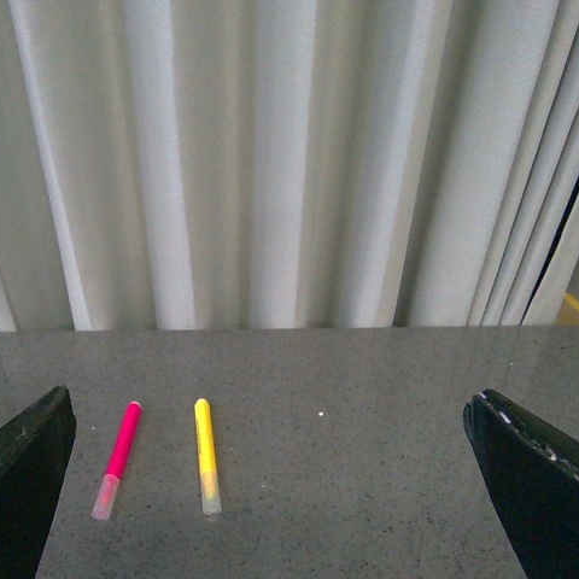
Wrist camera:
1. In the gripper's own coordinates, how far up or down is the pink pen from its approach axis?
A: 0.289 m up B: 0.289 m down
B
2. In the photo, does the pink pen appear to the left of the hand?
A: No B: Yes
B
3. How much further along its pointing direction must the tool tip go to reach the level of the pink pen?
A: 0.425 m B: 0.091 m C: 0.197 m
C
